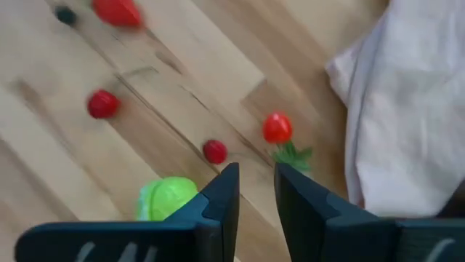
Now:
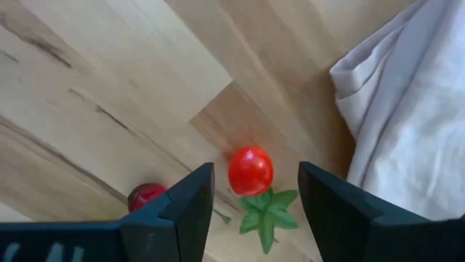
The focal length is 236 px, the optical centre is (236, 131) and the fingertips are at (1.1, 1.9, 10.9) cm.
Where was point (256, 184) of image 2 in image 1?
[281, 136]
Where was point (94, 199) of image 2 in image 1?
[181, 151]
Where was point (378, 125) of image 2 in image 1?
[359, 94]
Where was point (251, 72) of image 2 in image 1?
[275, 71]
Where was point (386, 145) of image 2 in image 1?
[368, 107]
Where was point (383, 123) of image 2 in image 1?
[362, 92]
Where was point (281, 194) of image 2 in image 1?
[301, 154]
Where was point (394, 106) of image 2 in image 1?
[366, 81]
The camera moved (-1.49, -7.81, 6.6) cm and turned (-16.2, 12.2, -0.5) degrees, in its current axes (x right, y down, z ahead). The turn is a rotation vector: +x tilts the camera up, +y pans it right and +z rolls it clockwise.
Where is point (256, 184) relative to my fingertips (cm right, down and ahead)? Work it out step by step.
Match in image 1: (281, 136)
Lens distortion: small
Corrected for the turn = (281, 136) rotated by (16.2, -12.2, 0.5) degrees = (231, 68)
Shift in y = 68 − 184 = -116 px
Pixels from centre = 68 − 131 = -63 px
Depth = (focal length × move down − pixels from centre × move ahead) / shift = (236 × (-7.81) − (-63) × 6.6) / (-116) = (-1843.16 − (-415.8)) / (-116) = -1427.36 / (-116) = 12.3 cm
Right of the camera = (x − centre x) × depth / focal length = (256 − 236) × 12.3 / 236 = 1.0 cm
Down from the camera = (y − centre y) × depth / focal length = (184 − 131) × 12.3 / 236 = 2.8 cm
Offset = (right, down, depth) − fingertips = (1.0, 2.8, 12.3) − (1.1, 1.9, 10.9) = (-0.1, 0.9, 1.4) cm
Between the fingers? maybe
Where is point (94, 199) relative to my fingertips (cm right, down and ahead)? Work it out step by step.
Match in image 1: (181, 151)
Lens distortion: small
Corrected for the turn = (181, 151) rotated by (16.2, -12.2, 0.5) degrees = (123, 81)
Shift in y = 81 − 199 = -118 px
Pixels from centre = 81 − 131 = -50 px
Depth = (focal length × move down − pixels from centre × move ahead) / shift = (236 × (-7.81) − (-50) × 6.6) / (-118) = (-1843.16 − (-330)) / (-118) = -1513.16 / (-118) = 12.8 cm
Right of the camera = (x − centre x) × depth / focal length = (94 − 236) × 12.8 / 236 = -7.7 cm
Down from the camera = (y − centre y) × depth / focal length = (199 − 131) × 12.8 / 236 = 3.7 cm
Offset = (right, down, depth) − fingertips = (-7.7, 3.7, 12.8) − (1.1, 1.9, 10.9) = (-8.8, 1.8, 1.9) cm
Between the fingers? no
